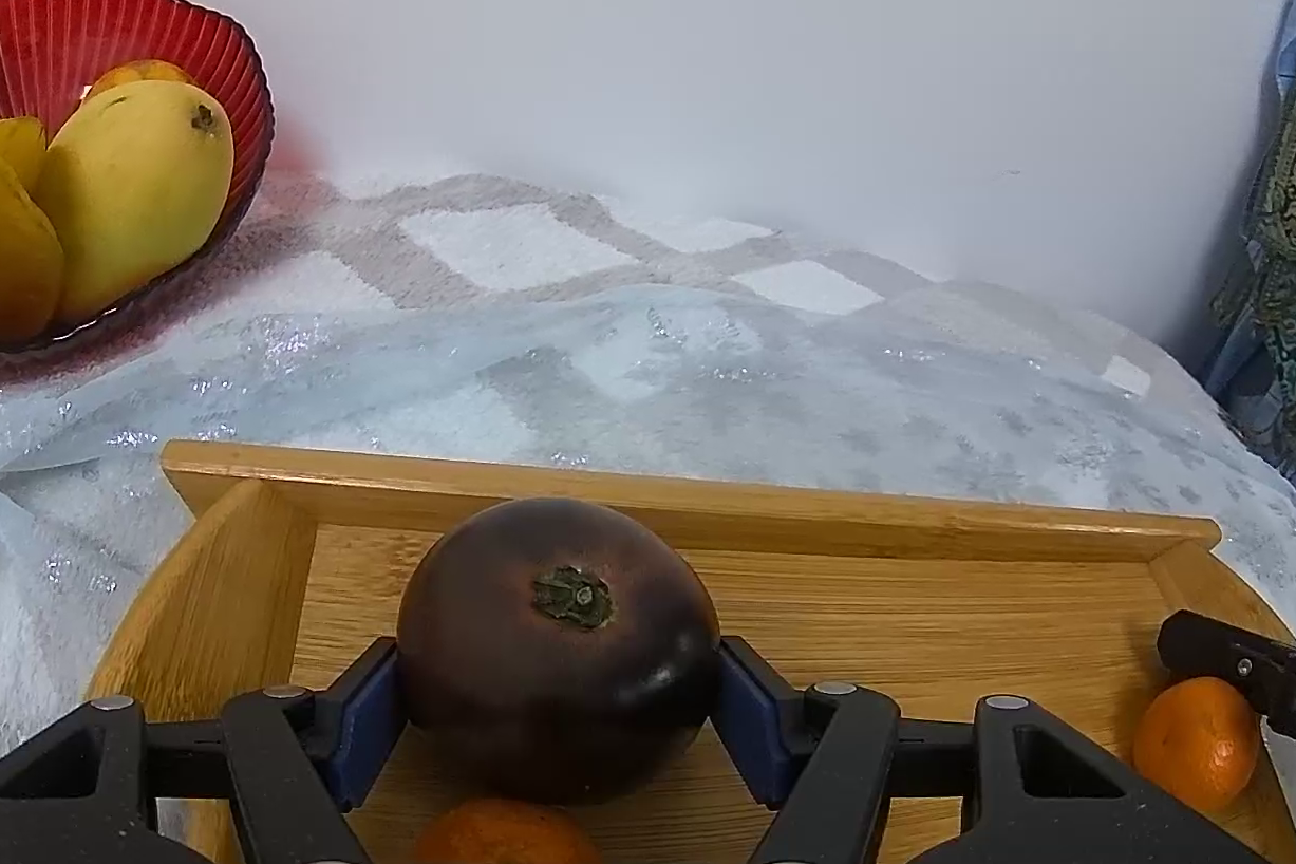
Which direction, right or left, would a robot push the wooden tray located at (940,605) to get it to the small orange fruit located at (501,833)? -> Left.
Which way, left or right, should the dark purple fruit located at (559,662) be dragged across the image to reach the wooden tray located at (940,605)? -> Right.
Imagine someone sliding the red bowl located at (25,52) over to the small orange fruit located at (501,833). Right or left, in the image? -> Right.
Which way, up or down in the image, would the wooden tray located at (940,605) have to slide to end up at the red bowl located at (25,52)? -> Up.
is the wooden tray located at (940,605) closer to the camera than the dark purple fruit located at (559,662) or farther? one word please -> Farther.
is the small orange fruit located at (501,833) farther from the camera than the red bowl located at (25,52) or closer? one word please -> Closer.
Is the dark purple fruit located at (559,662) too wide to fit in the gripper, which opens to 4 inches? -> No.
